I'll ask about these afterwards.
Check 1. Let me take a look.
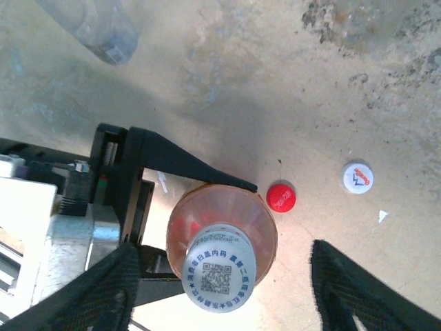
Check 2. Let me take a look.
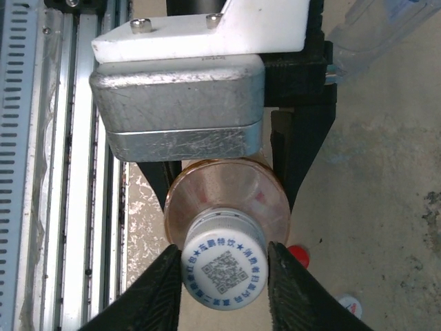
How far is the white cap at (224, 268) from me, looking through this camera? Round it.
The depth is 9 cm.
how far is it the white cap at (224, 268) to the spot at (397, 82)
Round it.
Estimated: 39 cm.
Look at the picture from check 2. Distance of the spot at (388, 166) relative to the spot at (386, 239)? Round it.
About 9 cm.
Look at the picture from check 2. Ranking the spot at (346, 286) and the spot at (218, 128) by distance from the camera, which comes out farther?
The farther one is the spot at (346, 286).
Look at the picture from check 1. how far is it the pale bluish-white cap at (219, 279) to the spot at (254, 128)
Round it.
About 21 cm, straight-line.
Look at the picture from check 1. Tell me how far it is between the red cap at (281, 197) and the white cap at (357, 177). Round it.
Somewhere around 8 cm.
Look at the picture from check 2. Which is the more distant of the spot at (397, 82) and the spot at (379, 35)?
My answer is the spot at (397, 82).
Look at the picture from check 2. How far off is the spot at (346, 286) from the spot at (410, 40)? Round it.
Close to 34 cm.
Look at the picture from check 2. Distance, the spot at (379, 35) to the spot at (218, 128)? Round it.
Roughly 26 cm in a straight line.
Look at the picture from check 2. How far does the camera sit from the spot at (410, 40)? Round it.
Its depth is about 37 cm.
